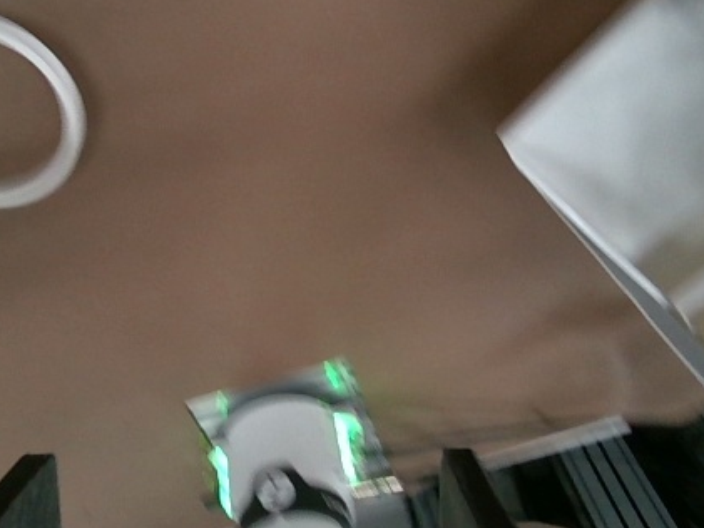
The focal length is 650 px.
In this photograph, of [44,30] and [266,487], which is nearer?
[44,30]

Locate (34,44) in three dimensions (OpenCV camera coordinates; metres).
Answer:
(-0.242, -0.168, 0.464)

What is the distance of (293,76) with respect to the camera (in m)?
0.53

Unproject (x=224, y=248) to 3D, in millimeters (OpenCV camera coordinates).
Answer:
(-122, -15, 613)

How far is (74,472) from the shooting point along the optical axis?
2.517 feet

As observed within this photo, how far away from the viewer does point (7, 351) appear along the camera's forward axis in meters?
0.64

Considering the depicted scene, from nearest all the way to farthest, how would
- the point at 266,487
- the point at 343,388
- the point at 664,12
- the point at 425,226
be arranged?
the point at 664,12, the point at 425,226, the point at 266,487, the point at 343,388

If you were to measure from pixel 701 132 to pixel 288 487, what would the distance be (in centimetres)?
50.4

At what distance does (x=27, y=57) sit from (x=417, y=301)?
1.428 feet

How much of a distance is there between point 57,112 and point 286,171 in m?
0.20

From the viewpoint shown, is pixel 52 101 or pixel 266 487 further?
pixel 266 487

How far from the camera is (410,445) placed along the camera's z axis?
832mm

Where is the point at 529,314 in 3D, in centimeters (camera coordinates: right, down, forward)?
(19.1, 5.5, 73.0)

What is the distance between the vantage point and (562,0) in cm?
52.6

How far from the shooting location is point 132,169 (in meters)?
0.55

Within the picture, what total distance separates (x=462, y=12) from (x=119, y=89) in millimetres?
285

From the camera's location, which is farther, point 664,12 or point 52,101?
point 664,12

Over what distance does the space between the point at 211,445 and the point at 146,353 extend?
16.4 cm

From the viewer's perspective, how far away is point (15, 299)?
1.997ft

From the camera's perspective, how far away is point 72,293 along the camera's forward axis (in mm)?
616

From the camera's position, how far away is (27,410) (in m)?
0.70

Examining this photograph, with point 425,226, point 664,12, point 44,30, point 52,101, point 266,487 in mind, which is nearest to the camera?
point 44,30

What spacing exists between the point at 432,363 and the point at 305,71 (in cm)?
37.6
